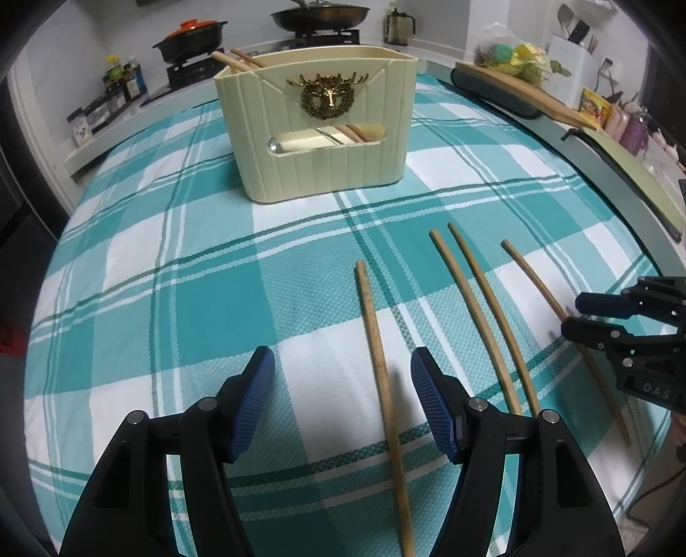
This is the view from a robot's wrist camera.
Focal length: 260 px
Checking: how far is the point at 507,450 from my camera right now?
about 60 millimeters

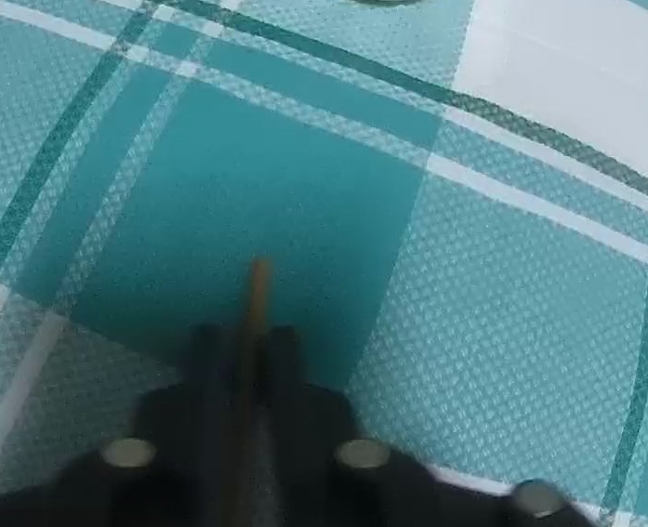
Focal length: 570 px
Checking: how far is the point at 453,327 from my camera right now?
about 135 millimeters

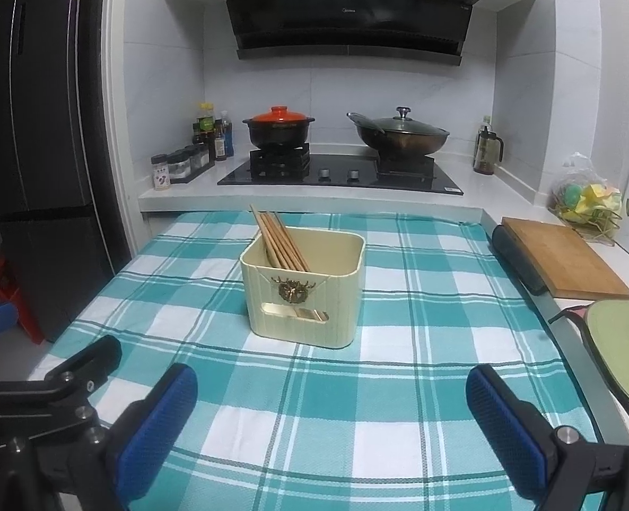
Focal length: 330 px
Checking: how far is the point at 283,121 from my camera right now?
about 985 millimeters

